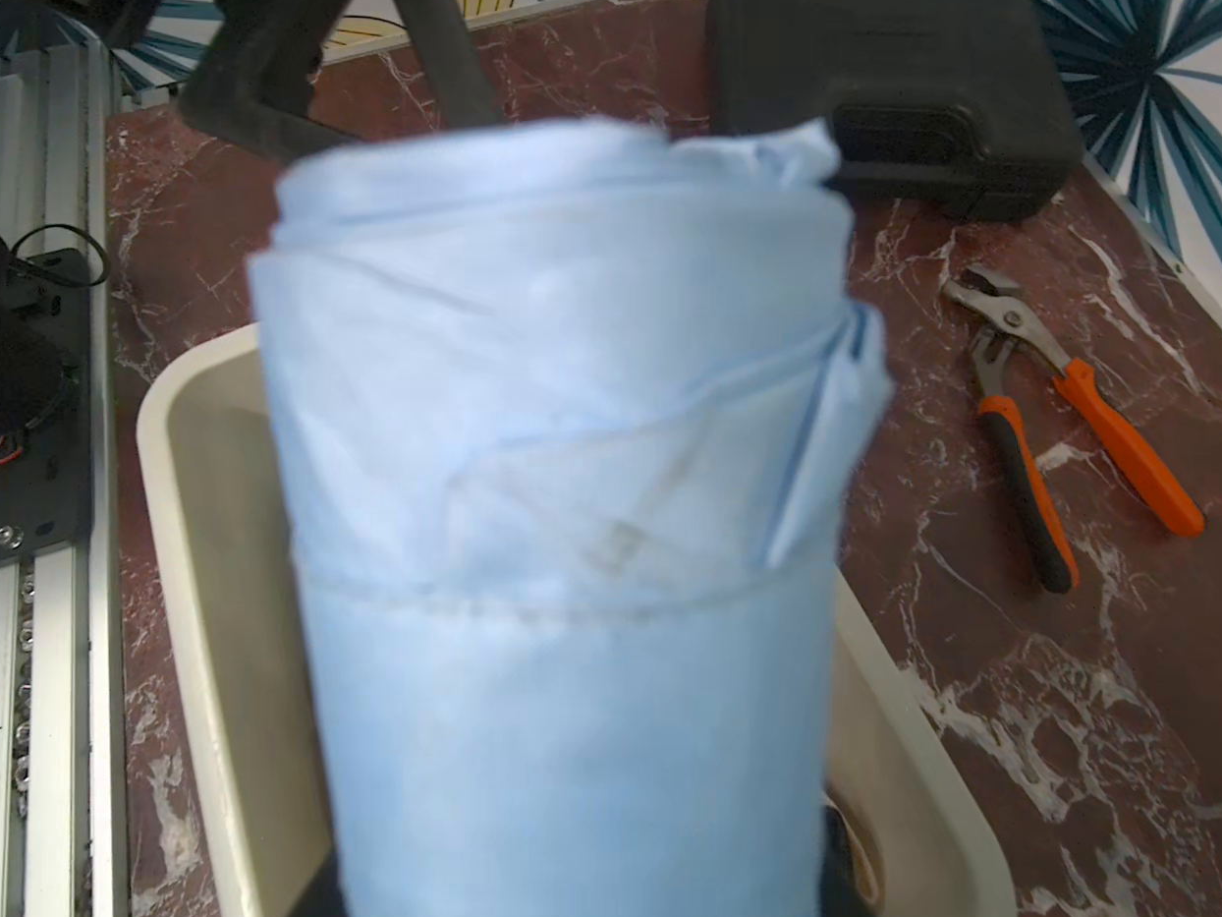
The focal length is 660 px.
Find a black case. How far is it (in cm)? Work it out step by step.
Pixel: (895, 49)
Edge pixels: (711, 77), (1066, 98)
Apparent size = √((1066 − 711)² + (98 − 77)²) = 356 px
Real size ≈ 23.7 cm
Distance from the camera = focal length × real size ÷ apparent size = 660 × 23.7 ÷ 356 = 43.9 cm
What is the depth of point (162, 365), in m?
0.432
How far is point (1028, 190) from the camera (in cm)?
44.6
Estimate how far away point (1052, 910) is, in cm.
31.3
